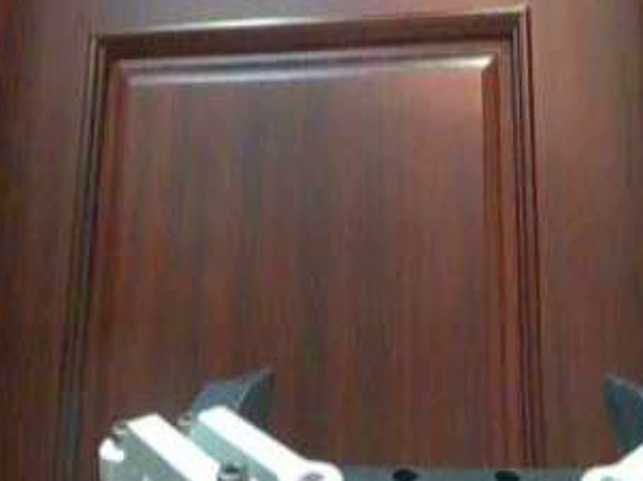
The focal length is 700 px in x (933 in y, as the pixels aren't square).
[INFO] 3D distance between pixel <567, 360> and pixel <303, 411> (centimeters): 24
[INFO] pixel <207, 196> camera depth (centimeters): 69
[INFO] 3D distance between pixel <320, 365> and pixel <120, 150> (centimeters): 26
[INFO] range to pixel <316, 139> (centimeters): 68
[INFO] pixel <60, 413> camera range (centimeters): 69
